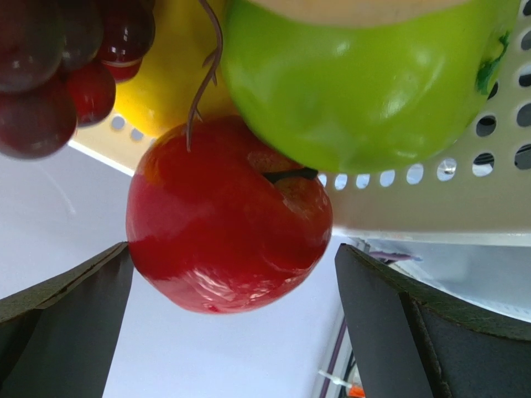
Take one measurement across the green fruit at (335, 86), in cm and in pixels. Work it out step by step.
True size ≈ 7.0 cm
Edge pixels: (228, 86), (492, 86)
Apparent size = 492 - 228 = 264 px
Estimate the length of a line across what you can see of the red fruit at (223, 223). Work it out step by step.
True size ≈ 6.7 cm
Edge pixels: (142, 159), (299, 283)
Apparent size = sqrt((299 - 142)^2 + (283 - 159)^2) = 200 px
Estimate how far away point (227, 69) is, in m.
0.098
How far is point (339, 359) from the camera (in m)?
0.432
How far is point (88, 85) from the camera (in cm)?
8.4
